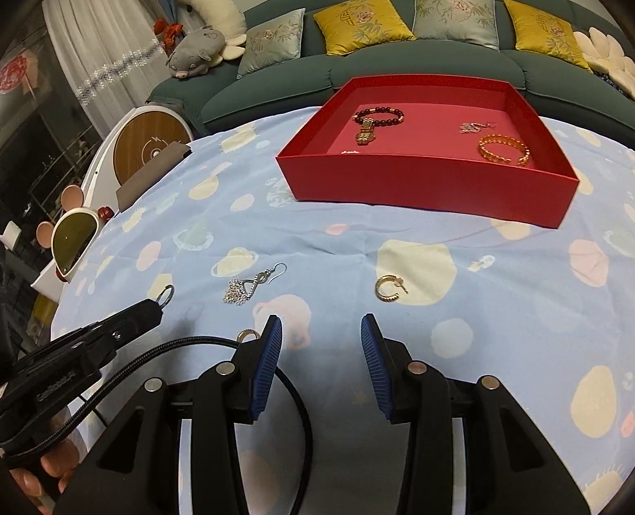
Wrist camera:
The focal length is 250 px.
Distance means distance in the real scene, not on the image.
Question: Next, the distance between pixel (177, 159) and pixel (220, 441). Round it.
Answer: The distance separating pixel (177, 159) and pixel (220, 441) is roughly 55 centimetres.

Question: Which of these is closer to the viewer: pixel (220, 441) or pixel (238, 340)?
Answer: In the depth comparison of pixel (220, 441) and pixel (238, 340), the closer one is pixel (220, 441).

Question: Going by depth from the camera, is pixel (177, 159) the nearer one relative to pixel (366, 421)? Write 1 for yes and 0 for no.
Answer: 0

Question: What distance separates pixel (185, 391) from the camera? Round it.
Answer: Along the camera's viewing axis, pixel (185, 391) is 7 centimetres out.

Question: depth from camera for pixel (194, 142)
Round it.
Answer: The distance from the camera to pixel (194, 142) is 52 centimetres.

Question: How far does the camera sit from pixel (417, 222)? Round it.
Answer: From the viewpoint of this photo, pixel (417, 222) is 18 centimetres away.

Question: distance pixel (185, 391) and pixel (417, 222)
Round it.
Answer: Pixel (185, 391) and pixel (417, 222) are 18 centimetres apart.

